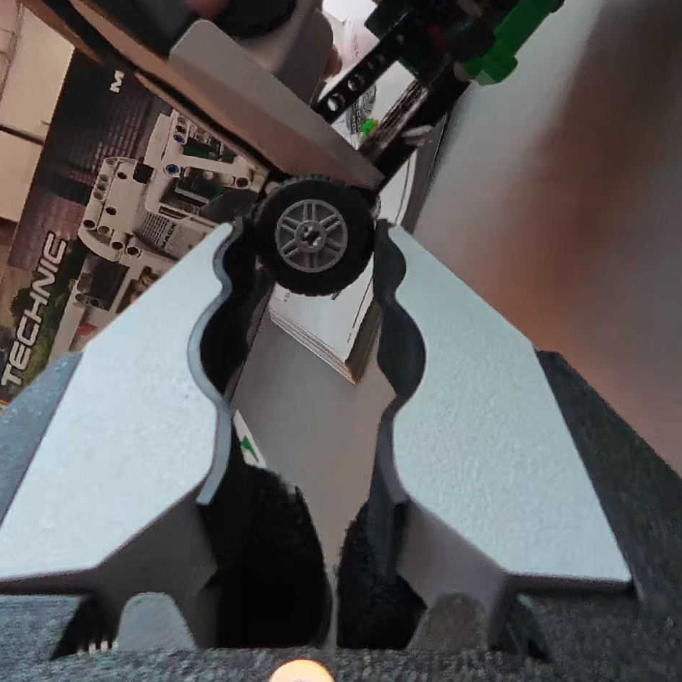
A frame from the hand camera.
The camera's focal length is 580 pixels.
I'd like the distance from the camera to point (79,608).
approximately 0.061m
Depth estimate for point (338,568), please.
approximately 0.248m
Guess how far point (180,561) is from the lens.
approximately 0.070m
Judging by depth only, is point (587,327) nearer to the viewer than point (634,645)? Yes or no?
no
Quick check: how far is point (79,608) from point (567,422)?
approximately 0.065m
